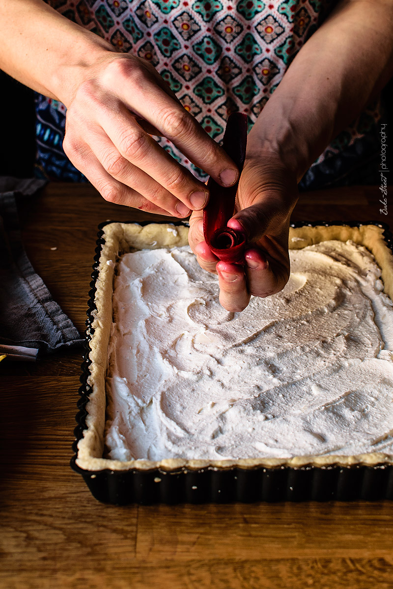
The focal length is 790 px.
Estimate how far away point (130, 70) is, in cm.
66.1
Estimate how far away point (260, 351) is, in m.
0.770
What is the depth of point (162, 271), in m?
0.875
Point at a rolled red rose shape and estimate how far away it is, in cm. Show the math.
Pixel: (227, 198)
Edge pixels: (221, 259), (235, 112)
Apparent span = √((235 - 221)² + (259 - 112)²) = 148 px
Actual span ≈ 13.0 cm
Distance from the camera = focal length · actual span / apparent span = 790 · 13.0 / 148 = 69.4 cm
